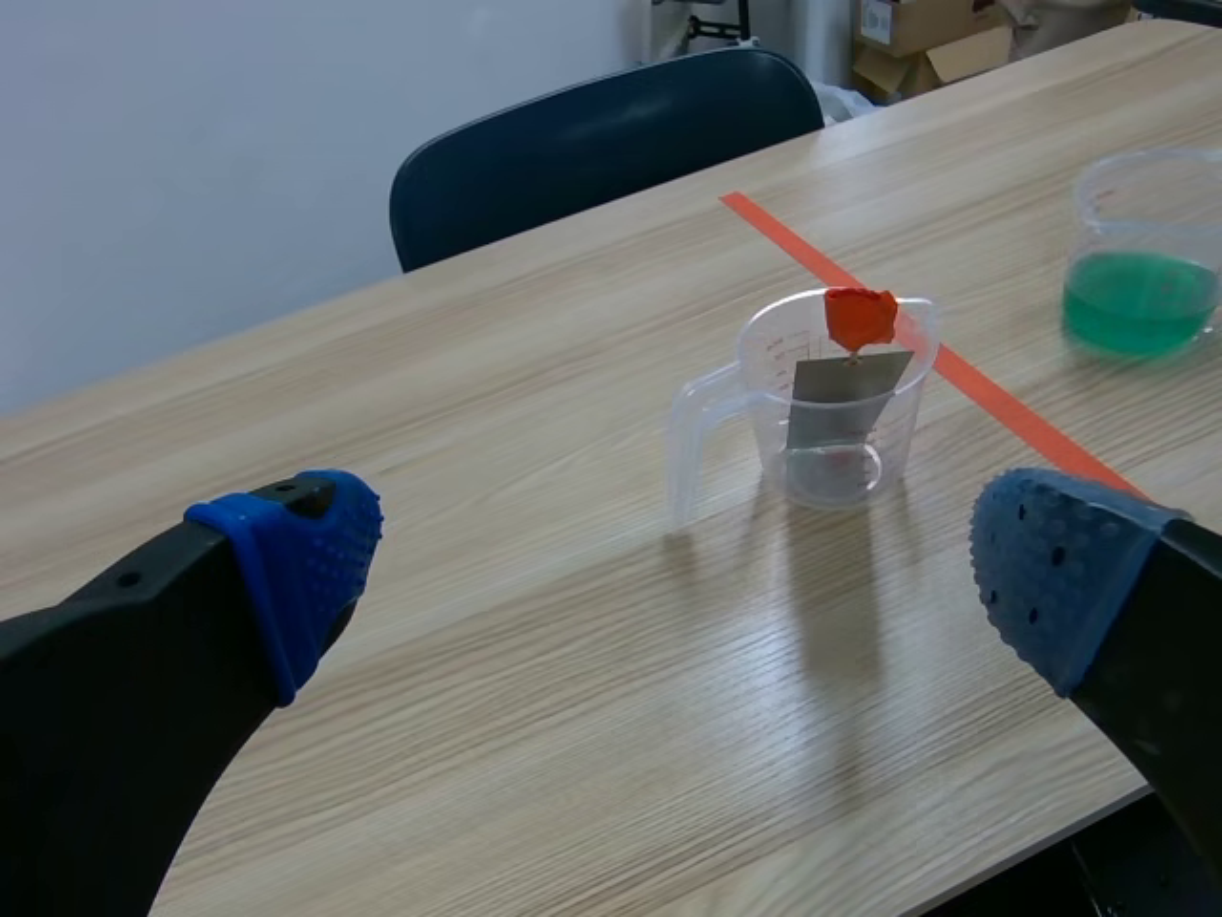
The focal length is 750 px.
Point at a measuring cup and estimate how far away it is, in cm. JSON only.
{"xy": [860, 457], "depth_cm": 35.1}
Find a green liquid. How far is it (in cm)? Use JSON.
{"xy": [1138, 304], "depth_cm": 41.1}
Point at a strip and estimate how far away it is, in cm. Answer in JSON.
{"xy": [1066, 457], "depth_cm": 38.9}
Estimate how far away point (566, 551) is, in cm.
40.5
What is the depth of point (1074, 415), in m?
0.41
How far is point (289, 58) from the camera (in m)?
0.90
